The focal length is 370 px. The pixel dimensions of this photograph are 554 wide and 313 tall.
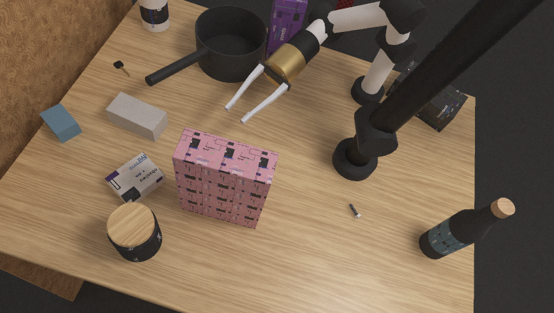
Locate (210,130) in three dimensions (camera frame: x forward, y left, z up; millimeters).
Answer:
(851, 152, 59)

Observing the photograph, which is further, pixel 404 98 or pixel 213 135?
pixel 404 98

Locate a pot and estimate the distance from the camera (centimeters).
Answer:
(225, 39), 98.9 centimeters

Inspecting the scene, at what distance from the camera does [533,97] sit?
237.4cm

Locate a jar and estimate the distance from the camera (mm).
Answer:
(134,231), 610 mm

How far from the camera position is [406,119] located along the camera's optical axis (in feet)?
2.199

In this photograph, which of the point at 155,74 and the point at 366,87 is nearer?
the point at 155,74

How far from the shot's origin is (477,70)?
241.3 centimetres

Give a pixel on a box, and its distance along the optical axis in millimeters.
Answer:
[137,117], 783 millimeters

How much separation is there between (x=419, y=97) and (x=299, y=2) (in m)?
0.368

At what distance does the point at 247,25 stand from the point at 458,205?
67.7 centimetres

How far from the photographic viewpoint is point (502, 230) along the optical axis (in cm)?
186.5

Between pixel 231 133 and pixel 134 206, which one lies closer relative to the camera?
pixel 134 206

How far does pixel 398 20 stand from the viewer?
69.8 centimetres

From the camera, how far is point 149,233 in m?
0.613

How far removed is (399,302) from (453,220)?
194mm

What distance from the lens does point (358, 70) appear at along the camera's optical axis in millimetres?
1020

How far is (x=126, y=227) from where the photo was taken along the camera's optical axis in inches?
24.06

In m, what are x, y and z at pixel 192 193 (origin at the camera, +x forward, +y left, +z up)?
(0.668, 0.151, -0.066)

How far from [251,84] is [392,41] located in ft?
1.135
